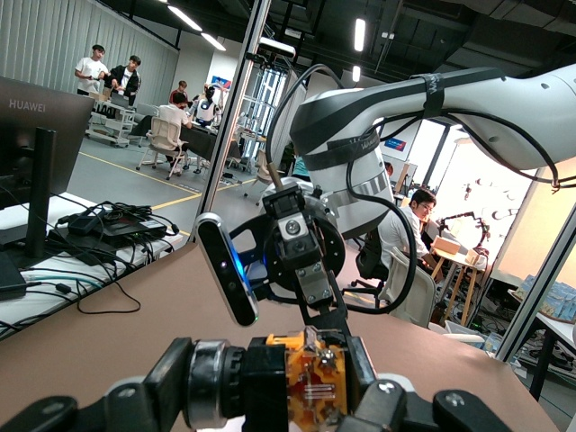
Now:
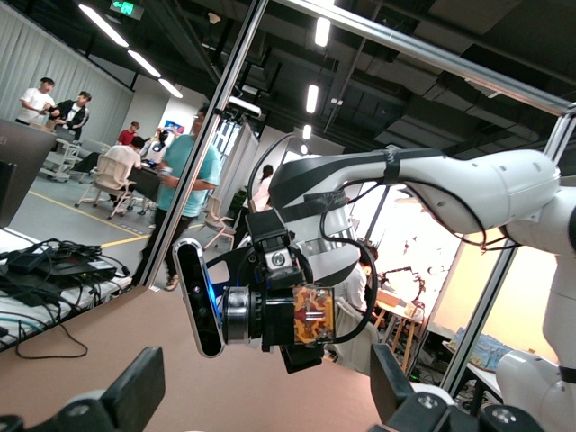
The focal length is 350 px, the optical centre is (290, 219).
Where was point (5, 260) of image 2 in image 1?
[67, 223]
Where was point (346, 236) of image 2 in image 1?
[377, 185]
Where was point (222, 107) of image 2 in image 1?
[254, 50]
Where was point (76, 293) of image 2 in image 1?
[130, 252]
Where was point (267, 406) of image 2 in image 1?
hidden
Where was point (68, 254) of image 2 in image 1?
[120, 215]
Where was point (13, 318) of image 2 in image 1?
[74, 276]
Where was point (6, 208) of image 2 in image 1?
[56, 174]
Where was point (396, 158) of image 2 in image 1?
[440, 86]
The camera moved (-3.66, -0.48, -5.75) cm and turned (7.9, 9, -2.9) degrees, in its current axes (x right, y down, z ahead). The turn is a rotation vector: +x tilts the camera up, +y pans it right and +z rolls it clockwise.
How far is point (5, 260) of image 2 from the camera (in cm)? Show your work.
Match in image 1: (67, 223)
Lens distortion: small
With the camera's turn undone = (67, 223) rotated by (-7.9, -9, 2.9) degrees = (-24, 261)
Disparity in x = -24 - 5 = -29 px
Pixels from centre = -24 - 290 = -314 px
Depth = (focal length · move right - pixels from centre · move ahead) / disparity = (350 · (-3.66) - (-314) · (-5.75)) / (-29) = (-1281 - 1805.5) / (-29) = -3086.5 / (-29) = 106.4 cm
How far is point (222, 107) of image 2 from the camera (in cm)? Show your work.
Match in image 1: (254, 50)
Lens distortion: small
With the camera's turn undone = (254, 50) rotated by (-7.9, -9, 2.9) degrees = (208, 100)
Disparity in x = 208 - 222 = -14 px
Pixels from centre = 208 - 290 = -82 px
Depth = (focal length · move right - pixels from centre · move ahead) / disparity = (350 · (-3.66) - (-82) · (-5.75)) / (-14) = (-1281 - 471.5) / (-14) = -1752.5 / (-14) = 125.2 cm
